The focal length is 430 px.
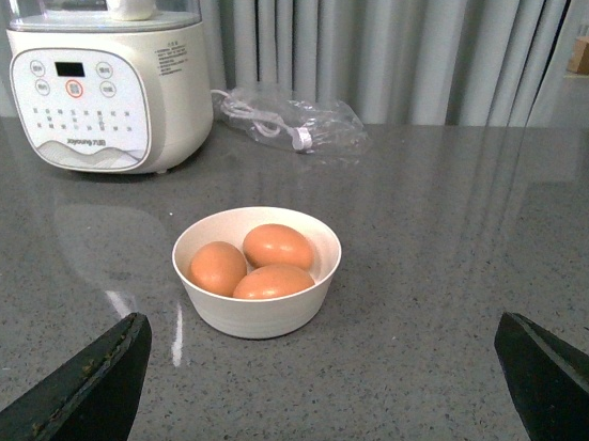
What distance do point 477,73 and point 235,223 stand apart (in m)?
0.546

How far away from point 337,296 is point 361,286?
0.024 metres

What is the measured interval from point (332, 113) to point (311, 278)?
0.383 m

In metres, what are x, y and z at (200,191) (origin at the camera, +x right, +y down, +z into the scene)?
(-0.109, -0.033, 0.492)

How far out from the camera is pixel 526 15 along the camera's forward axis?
2.075 ft

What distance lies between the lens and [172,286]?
33.8 cm

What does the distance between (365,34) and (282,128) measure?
0.207m

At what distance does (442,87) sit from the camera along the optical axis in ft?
2.308

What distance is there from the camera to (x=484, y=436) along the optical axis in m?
0.228

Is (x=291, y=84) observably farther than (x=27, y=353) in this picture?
Yes

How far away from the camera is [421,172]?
0.553 m

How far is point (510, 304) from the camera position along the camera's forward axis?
0.325m

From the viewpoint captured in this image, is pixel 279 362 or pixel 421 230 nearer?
pixel 279 362

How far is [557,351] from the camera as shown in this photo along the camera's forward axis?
8.4cm

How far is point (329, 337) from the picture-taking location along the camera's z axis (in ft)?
0.952

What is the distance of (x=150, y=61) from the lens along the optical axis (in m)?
0.440

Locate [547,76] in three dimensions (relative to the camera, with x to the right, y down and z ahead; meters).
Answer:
(0.399, -0.228, 0.683)

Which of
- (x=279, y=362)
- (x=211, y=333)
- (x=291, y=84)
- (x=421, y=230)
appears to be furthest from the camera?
(x=291, y=84)

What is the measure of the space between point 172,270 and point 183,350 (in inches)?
3.74

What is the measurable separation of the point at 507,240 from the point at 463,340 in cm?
15.6

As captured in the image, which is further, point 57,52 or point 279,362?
point 57,52

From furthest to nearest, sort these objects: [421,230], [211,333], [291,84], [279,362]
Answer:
[291,84] → [421,230] → [211,333] → [279,362]

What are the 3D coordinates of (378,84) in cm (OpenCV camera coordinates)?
(13.8, -22.2, 70.5)
